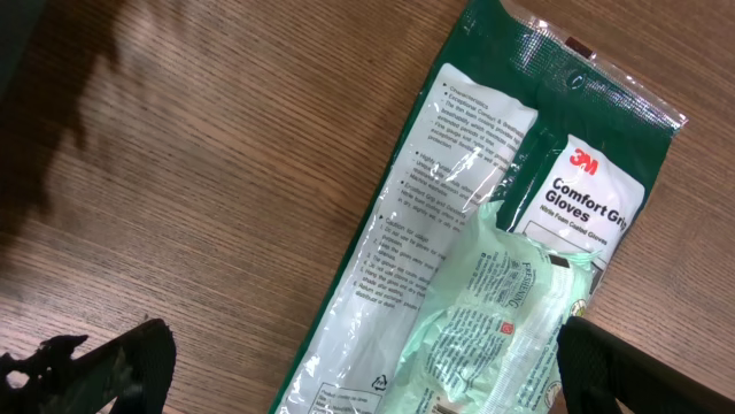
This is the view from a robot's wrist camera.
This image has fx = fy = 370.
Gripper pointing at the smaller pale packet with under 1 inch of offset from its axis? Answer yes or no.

No.

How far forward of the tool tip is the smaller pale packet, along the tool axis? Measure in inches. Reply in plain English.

The approach depth from the fingertips to the smaller pale packet is about 2.0 inches.

